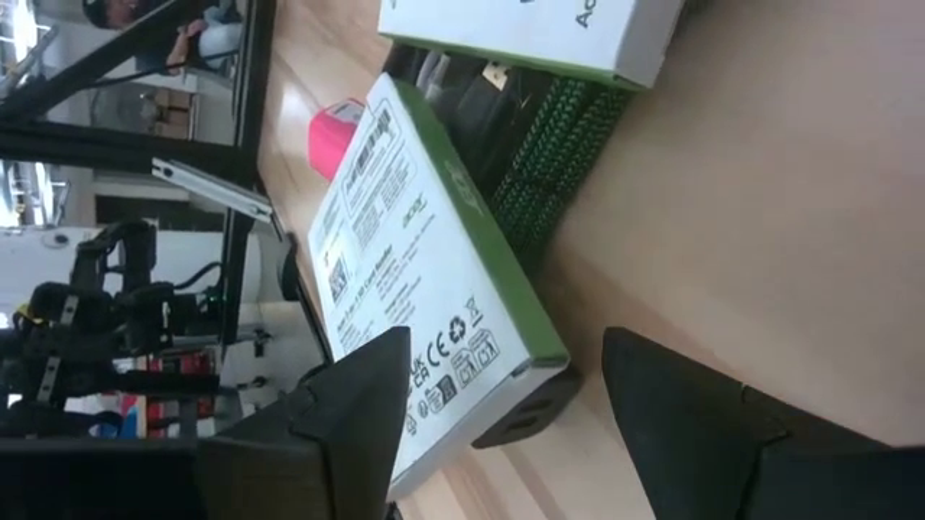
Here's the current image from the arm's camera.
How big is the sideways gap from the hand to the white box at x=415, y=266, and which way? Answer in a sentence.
The TCP must translate sideways to align with the white box at x=415, y=266, by 2.5 cm to the left.
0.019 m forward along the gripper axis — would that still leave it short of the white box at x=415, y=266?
Yes
